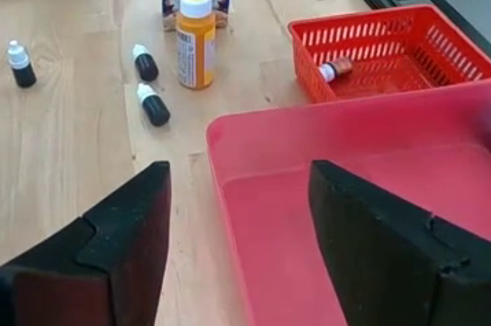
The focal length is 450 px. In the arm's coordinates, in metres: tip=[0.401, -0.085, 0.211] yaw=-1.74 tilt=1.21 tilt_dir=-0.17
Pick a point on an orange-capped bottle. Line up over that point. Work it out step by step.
Orange-capped bottle: pixel (195, 39)
Where the gripper would land: below the picture
Gap right in the picture ≈ -0.012 m
Gap up in the picture ≈ 0.260 m
Picture right, in the arm's axes = (cos(yaw), sin(yaw)) = (cos(-1.74), sin(-1.74)) = (-0.168, -0.986)
Picture up, in the arm's axes = (-sin(yaw), cos(yaw)) = (0.986, -0.168)
Move = gap right * picture right + gap up * picture up = -0.012 * (-0.168, -0.986) + 0.260 * (0.986, -0.168) = (0.258, -0.032) m
New position = tip + move = (0.401, -0.085) + (0.258, -0.032) = (0.659, -0.117) m
Distance to move = sqrt(0.258^2 + (-0.032)^2) = 0.260 m
Lined up already (within 0.02 m)? 0.260 >= 0.02, so no
